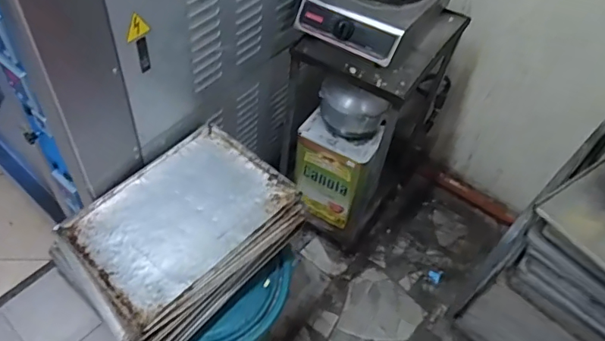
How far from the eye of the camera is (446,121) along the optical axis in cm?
181.8

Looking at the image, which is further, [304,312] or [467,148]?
[467,148]

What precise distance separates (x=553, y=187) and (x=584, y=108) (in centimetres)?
35.9

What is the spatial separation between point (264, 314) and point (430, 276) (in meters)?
0.834

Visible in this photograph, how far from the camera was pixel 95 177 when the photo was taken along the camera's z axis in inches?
40.17

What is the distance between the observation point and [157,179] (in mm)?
1098

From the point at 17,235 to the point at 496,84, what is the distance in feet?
5.677

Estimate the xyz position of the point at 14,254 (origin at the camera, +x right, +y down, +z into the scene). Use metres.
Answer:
(-1.012, 0.296, 1.556)

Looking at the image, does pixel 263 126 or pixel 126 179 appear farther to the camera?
pixel 263 126

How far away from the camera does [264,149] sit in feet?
5.248

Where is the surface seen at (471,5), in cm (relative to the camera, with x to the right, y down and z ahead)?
(50.2, -50.0, 154.3)

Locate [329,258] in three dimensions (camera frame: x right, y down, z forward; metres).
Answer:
(0.088, 0.315, 1.737)

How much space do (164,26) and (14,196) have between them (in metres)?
1.175

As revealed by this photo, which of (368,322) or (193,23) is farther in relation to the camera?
(368,322)

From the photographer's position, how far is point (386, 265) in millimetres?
1725

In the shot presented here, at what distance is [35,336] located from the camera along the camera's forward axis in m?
1.429

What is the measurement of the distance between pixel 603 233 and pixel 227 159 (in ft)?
2.878

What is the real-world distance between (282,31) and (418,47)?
1.139 ft

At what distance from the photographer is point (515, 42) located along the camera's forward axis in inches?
60.53

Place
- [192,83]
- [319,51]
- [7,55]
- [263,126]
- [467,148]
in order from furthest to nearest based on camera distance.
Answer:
[467,148] → [263,126] → [319,51] → [192,83] → [7,55]

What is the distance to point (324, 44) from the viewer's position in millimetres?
1222

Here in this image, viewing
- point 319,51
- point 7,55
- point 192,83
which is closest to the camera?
point 7,55

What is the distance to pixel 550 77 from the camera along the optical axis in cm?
152.9
